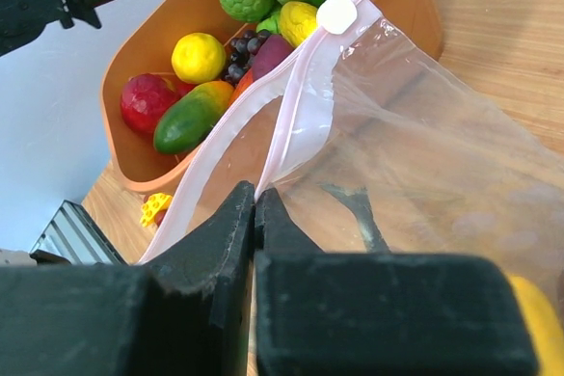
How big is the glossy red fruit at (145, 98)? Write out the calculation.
Real size ≈ 7.1 cm
Edge pixels: (126, 124), (162, 78)
Apparent size = √((162 - 126)² + (124 - 78)²) = 58 px
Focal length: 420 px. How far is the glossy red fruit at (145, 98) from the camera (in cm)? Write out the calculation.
Distance from the camera = focal length · real size / apparent size = 420 · 7.1 / 58 = 51.4 cm
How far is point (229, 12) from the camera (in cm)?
52.9
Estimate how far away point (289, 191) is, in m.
0.146
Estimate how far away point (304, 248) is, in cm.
8.6
